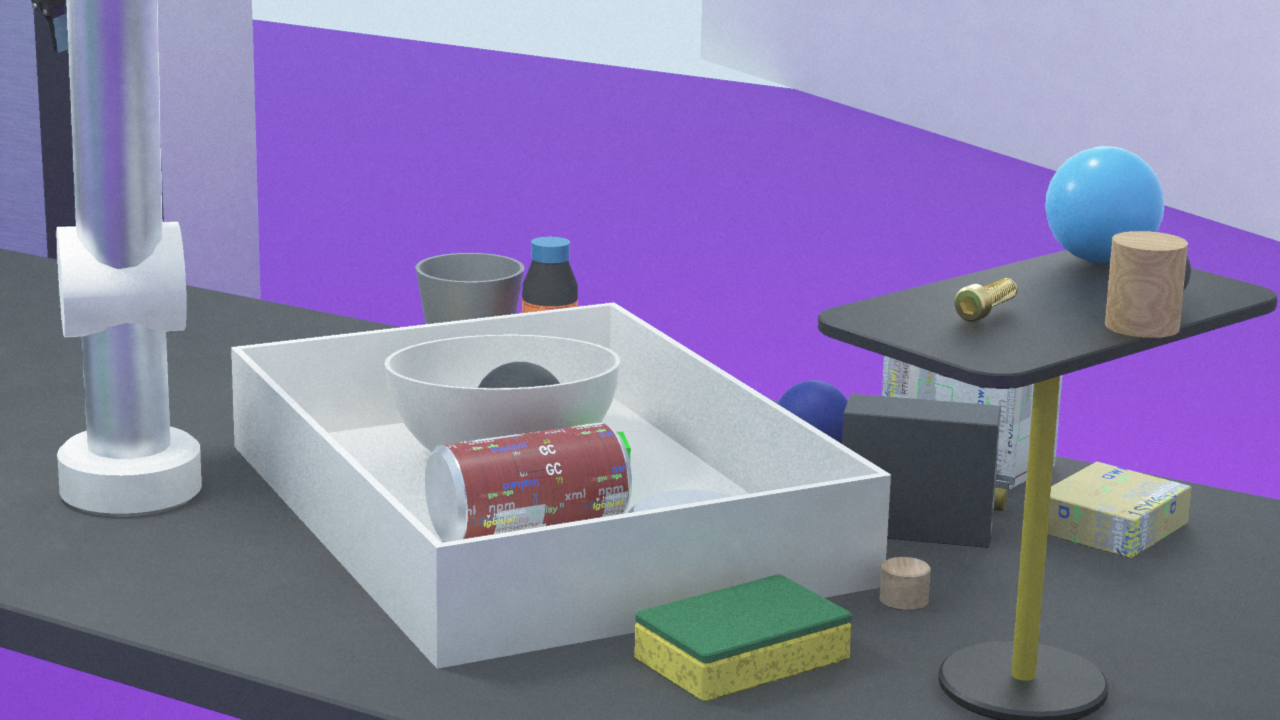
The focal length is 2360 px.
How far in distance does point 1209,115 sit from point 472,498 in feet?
13.286

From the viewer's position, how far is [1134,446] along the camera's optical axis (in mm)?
3846

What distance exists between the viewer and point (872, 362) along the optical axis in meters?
4.240

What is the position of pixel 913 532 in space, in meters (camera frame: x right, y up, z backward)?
(0.180, -0.113, -1.550)

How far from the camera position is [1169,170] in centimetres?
537.4

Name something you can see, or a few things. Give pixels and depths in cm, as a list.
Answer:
- cylinder (905,583): 143.9 cm
- bowl (498,406): 157.0 cm

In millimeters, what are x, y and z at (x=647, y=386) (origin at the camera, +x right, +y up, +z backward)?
(6, -20, -1749)

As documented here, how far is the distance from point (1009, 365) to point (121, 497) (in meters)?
0.656

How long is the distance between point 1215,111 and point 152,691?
13.832 ft

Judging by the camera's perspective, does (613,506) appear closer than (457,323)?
Yes

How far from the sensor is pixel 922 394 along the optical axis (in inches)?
65.83

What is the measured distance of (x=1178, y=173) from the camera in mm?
5351

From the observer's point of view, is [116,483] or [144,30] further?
[116,483]

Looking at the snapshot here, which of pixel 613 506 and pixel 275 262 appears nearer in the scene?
pixel 613 506

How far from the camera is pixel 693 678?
132.1 centimetres

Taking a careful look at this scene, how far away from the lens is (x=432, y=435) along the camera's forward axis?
1.602 metres

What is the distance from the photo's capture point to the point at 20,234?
3469mm

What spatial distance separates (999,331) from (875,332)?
2.57 inches
